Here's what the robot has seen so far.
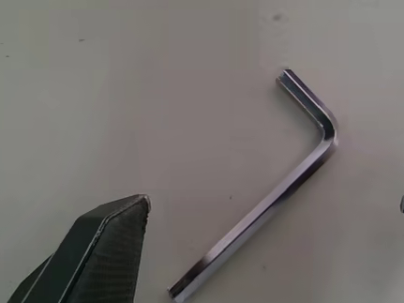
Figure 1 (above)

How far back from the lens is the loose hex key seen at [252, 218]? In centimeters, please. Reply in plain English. 10.9 cm or so.
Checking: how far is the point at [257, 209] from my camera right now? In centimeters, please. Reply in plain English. The depth is 11.0 cm.
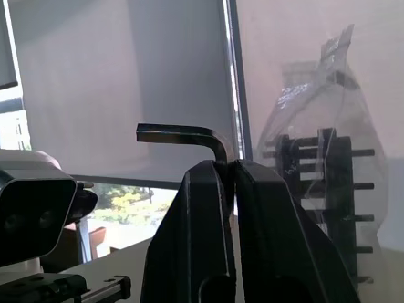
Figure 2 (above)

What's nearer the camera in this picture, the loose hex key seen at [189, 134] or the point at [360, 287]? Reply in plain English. The loose hex key seen at [189, 134] is in front.
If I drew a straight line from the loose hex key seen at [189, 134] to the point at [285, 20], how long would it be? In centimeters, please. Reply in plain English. I get 78.0 cm.
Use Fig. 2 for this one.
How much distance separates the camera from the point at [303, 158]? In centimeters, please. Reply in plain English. Close to 43.4 cm.
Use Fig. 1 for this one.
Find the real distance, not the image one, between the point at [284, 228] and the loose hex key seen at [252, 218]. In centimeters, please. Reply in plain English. Roughly 1.0 cm in a straight line.
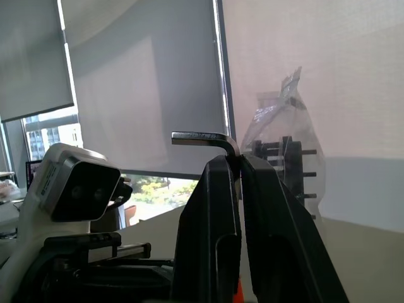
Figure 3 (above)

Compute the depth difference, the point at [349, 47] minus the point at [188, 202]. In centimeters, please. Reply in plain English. The point at [349, 47] is farther by 55.8 cm.
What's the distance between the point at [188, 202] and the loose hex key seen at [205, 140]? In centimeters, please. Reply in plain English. About 3.4 cm.
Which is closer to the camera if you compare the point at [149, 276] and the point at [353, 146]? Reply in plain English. Going with the point at [149, 276].
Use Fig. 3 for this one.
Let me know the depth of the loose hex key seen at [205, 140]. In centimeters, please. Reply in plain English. Its depth is about 10.2 cm.
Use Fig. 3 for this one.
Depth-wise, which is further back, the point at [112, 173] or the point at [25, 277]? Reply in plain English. The point at [112, 173].
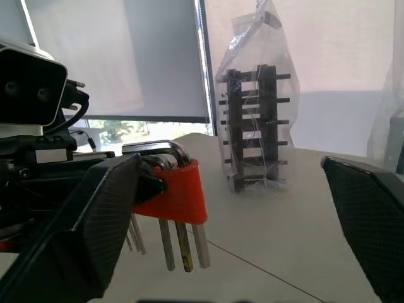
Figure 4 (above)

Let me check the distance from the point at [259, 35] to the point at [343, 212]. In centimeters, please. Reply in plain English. Just about 35.0 cm.
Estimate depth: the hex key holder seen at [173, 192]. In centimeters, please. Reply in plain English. Somewhere near 11.4 cm.
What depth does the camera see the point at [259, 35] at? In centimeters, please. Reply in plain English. Its depth is about 37.3 cm.
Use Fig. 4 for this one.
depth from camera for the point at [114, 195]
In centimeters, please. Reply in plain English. It's roughly 7.4 cm from the lens.
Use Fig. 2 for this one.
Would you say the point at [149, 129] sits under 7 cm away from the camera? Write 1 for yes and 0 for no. 0
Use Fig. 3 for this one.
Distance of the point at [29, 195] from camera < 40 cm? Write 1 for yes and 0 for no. 1
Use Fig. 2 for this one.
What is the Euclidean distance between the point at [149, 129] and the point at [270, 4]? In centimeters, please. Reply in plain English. The distance is about 80.0 cm.
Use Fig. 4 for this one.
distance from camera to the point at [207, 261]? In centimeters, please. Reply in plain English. I'd estimate 14.0 cm.
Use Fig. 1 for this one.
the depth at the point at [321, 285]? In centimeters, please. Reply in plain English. It's about 10.3 cm away.
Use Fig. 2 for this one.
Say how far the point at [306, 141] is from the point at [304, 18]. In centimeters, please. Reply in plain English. Roughly 45.4 cm in a straight line.
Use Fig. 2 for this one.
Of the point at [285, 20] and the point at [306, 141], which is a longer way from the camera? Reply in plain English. The point at [285, 20] sits farther back.
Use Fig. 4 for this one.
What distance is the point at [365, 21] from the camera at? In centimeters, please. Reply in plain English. Somewhere near 58.1 cm.
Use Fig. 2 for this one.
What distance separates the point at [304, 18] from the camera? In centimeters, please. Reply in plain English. About 78.3 cm.
